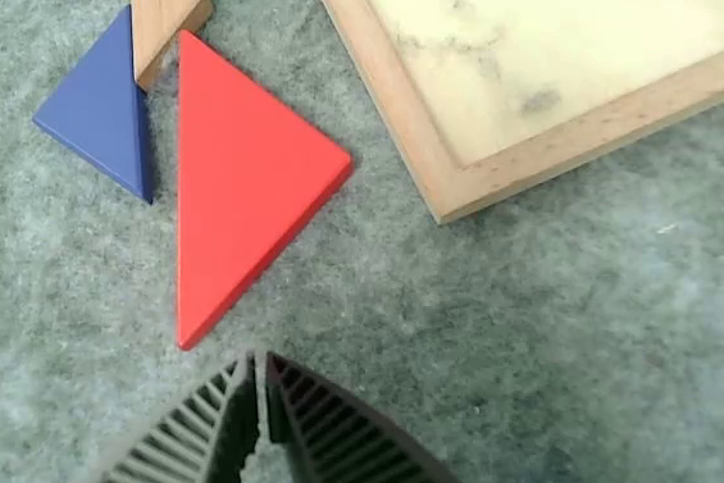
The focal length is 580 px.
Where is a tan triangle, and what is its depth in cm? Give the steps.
Position in the image: (165, 14)
Edge pixels: (132, 29), (201, 27)
Apparent span = sqrt((201 - 132)**2 + (29 - 27)**2) = 69 px
Real span ~ 2.1 cm
Distance from the camera = focal length * real span / apparent span = 580 * 2.1 / 69 = 17.7 cm
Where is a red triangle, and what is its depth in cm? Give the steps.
Position in the image: (240, 186)
Edge pixels: (177, 190), (337, 190)
Apparent span = 337 - 177 = 160 px
Real span ~ 4.4 cm
Distance from the camera = focal length * real span / apparent span = 580 * 4.4 / 160 = 15.9 cm
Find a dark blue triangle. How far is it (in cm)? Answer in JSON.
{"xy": [104, 109], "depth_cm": 17.1}
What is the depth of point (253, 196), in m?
0.156
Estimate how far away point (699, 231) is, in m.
0.144
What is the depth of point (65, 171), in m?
0.178
